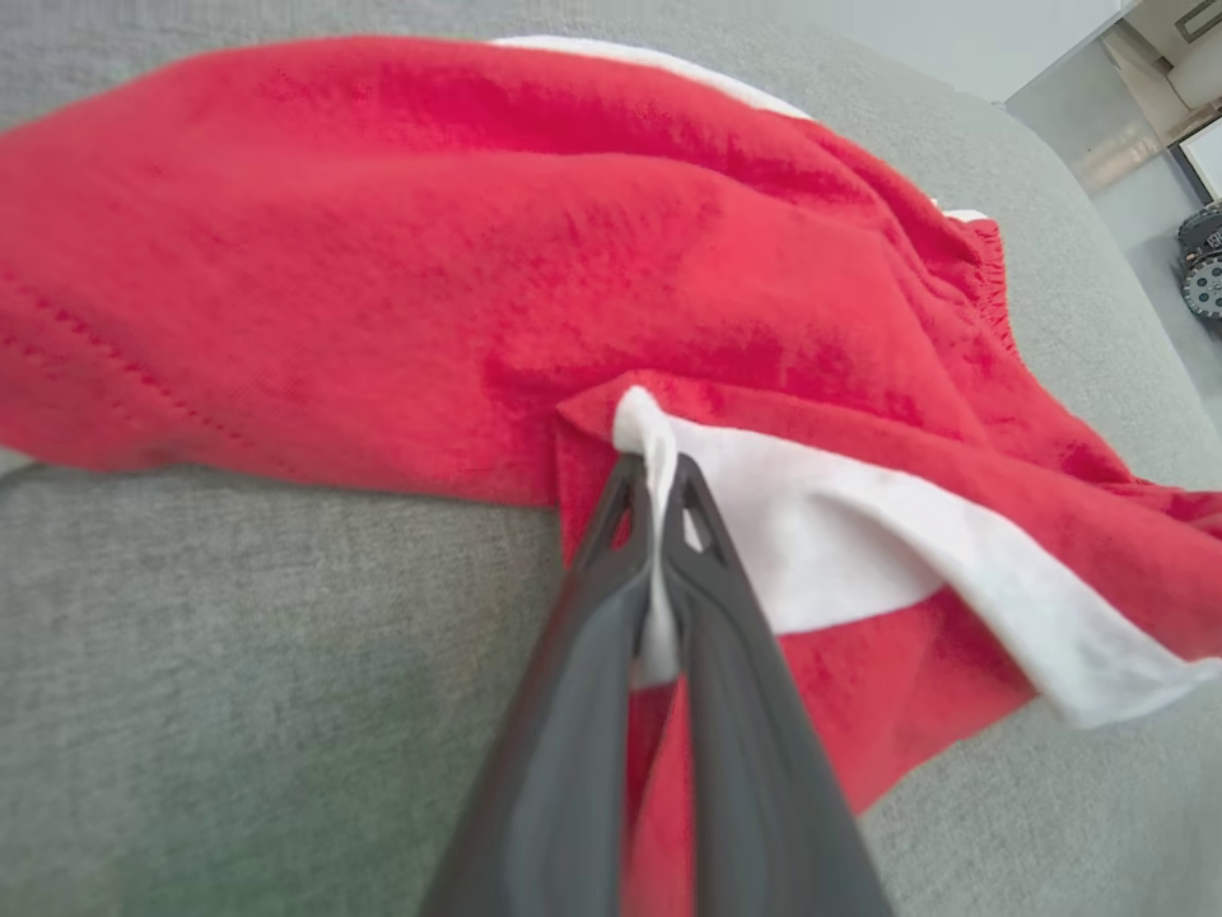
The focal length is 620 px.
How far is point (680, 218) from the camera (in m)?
0.109
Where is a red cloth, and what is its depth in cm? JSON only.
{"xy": [327, 265], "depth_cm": 8.4}
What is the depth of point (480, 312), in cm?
10.1
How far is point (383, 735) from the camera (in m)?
0.095
